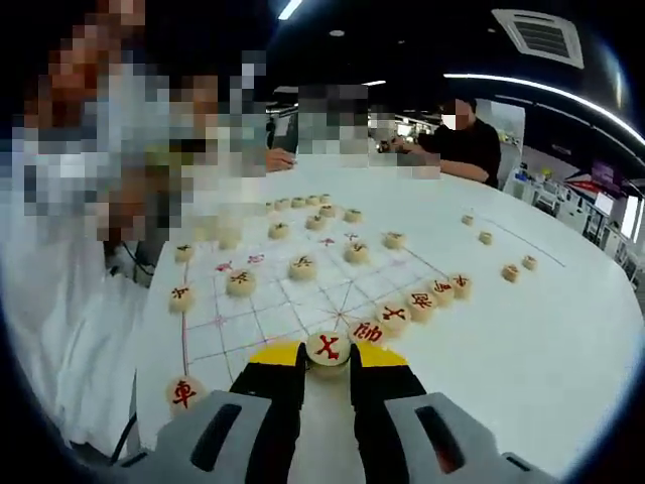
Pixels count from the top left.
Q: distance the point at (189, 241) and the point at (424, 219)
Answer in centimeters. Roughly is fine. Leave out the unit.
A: 37
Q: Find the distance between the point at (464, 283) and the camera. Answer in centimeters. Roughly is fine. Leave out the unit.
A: 17
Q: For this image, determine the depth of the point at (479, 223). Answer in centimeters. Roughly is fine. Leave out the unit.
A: 34
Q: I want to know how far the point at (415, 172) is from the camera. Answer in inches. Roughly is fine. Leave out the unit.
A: 31
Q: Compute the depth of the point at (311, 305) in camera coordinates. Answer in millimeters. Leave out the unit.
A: 166
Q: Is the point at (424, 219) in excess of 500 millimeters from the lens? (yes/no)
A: No.
